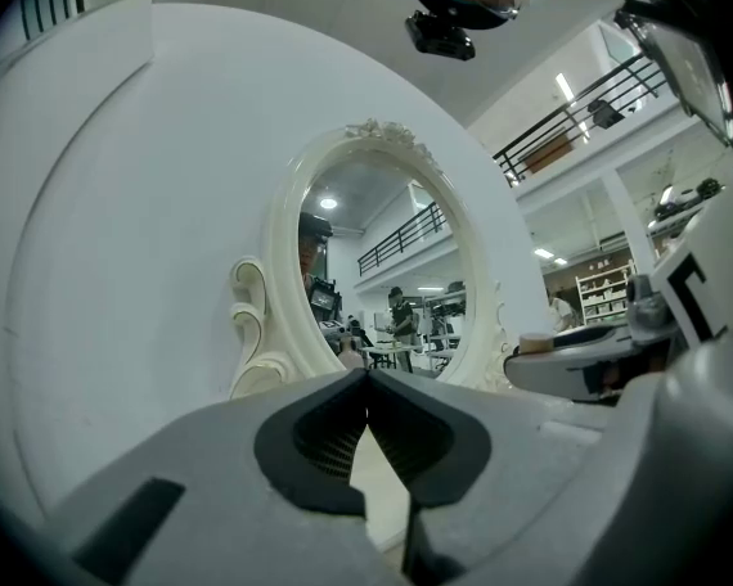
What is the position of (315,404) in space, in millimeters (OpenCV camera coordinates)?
(-20, 45, 72)

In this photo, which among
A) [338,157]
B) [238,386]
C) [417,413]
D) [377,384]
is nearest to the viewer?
[417,413]

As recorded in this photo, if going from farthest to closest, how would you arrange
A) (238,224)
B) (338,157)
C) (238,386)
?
(338,157) > (238,224) > (238,386)

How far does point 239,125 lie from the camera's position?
27.2 centimetres

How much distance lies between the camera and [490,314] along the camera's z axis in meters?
0.421

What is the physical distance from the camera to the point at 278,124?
0.306 m

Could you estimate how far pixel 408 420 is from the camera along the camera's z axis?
0.248 feet

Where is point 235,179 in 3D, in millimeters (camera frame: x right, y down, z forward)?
(-219, -186, 255)

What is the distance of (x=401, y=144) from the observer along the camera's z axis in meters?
0.386

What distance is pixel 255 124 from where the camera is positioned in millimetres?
285

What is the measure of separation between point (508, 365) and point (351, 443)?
0.411 feet

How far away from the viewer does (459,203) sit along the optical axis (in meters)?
0.456

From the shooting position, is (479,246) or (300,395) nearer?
(300,395)

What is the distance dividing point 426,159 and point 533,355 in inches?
19.40

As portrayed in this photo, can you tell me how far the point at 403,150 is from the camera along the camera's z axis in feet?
1.303

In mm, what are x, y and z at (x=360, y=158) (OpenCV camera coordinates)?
(-13, -289, 361)

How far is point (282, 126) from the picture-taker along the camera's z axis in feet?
1.011

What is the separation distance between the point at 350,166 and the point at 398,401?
1.354 ft

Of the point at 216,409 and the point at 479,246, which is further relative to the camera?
the point at 479,246

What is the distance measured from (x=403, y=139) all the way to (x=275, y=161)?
0.997 ft

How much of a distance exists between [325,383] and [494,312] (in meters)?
0.466

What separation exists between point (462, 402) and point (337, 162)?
0.408 m

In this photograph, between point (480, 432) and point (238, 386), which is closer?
point (480, 432)
